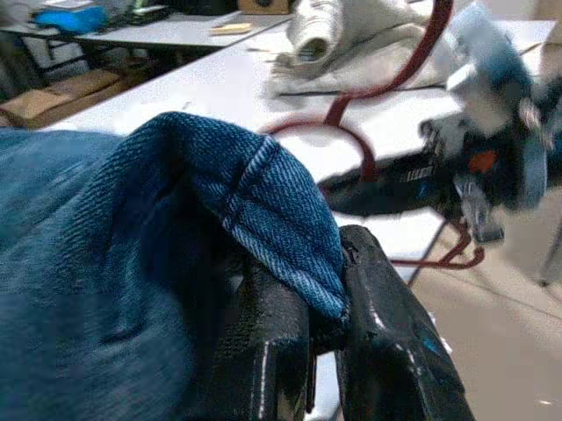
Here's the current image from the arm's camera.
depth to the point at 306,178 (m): 0.072
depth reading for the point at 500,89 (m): 0.146
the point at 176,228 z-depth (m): 0.084
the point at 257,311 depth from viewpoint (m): 0.061
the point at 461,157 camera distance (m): 0.187
